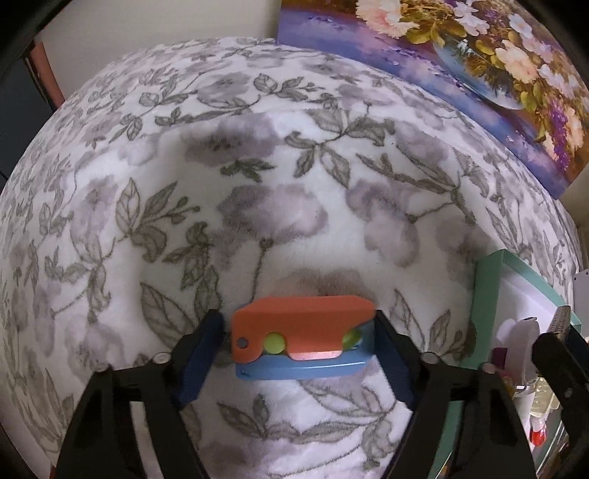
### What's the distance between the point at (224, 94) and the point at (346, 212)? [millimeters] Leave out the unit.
180

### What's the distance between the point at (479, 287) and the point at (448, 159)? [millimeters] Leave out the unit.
122

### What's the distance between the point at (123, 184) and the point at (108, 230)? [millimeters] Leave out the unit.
42

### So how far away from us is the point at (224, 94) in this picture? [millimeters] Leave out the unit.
186

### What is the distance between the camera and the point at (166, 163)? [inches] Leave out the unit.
6.0

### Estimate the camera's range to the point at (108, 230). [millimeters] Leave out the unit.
131

